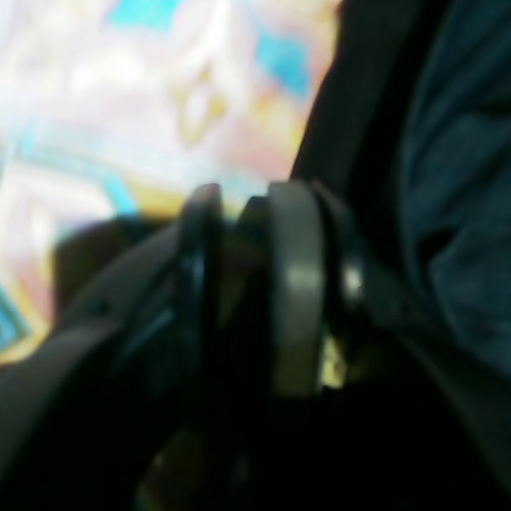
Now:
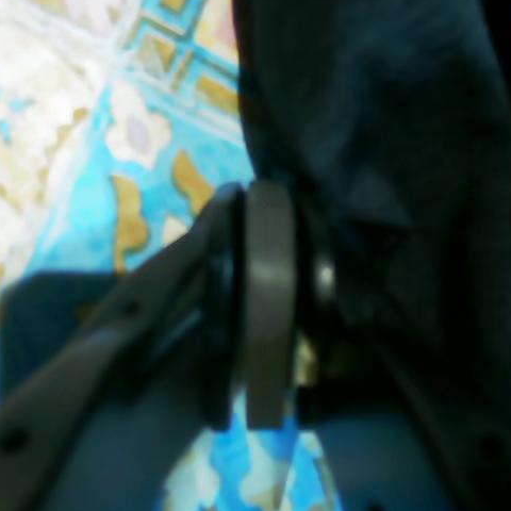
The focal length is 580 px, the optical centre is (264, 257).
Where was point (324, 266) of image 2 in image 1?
on the gripper
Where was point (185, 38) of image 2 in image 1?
out of view
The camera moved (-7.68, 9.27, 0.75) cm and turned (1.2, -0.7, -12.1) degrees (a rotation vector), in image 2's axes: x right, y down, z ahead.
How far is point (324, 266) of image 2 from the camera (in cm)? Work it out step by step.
Match in image 1: it moves with the camera, so can't triangulate
Depth ≈ 9.5 cm
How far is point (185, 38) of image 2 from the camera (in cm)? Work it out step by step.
Match in image 1: out of view, so can't triangulate
Depth ≈ 14.5 cm
